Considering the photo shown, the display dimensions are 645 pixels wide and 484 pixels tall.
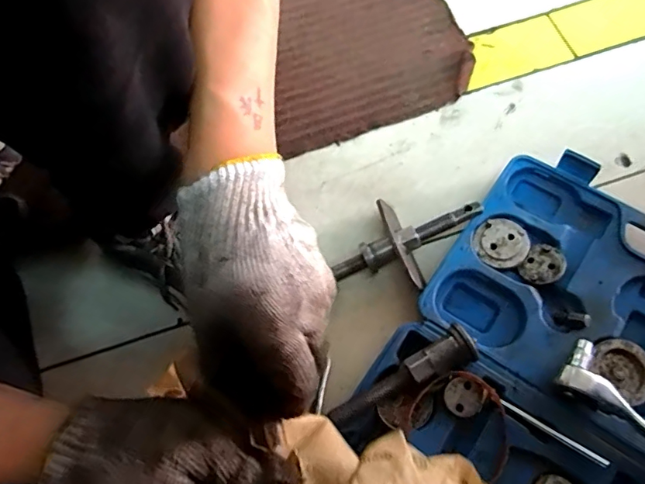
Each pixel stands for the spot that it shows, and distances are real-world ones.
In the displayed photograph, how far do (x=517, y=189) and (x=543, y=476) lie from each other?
0.264 m

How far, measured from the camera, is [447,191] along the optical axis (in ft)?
1.697

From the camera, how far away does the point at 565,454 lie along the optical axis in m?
0.380

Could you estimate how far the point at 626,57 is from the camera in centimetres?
56.7

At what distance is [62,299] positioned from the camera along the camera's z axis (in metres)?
0.512

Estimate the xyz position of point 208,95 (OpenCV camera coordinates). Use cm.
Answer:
(-6.1, -7.8, 27.4)

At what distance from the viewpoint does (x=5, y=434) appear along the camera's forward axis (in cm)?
27.5

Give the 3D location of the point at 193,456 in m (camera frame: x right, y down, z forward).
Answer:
(-0.066, 0.109, 0.261)

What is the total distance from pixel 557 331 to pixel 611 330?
0.143 feet

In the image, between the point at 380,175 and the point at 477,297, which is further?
the point at 380,175

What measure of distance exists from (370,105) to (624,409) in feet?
1.250

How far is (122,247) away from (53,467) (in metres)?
0.185

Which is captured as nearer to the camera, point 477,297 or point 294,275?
point 294,275

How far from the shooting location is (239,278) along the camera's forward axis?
0.248 m

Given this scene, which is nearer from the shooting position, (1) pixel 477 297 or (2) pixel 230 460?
(2) pixel 230 460

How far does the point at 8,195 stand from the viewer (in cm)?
53.9

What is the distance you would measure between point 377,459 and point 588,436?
22.8 cm

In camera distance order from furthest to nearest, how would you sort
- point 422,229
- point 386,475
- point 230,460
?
point 422,229 > point 230,460 > point 386,475

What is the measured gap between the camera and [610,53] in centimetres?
57.0

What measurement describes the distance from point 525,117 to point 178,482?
1.574 feet

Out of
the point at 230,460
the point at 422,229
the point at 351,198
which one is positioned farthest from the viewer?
the point at 351,198

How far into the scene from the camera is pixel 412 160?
21.04 inches

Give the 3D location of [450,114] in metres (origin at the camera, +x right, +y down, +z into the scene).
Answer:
(0.142, -0.141, 0.551)
